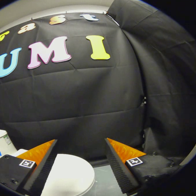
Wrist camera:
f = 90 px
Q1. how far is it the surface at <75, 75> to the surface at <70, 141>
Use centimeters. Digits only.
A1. 58.6

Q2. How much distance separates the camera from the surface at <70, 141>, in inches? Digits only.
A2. 25.5

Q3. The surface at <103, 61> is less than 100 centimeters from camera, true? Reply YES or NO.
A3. YES

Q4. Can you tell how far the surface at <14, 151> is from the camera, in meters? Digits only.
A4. 0.280

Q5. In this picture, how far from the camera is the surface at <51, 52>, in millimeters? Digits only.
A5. 578

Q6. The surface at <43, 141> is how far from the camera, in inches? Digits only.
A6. 23.0

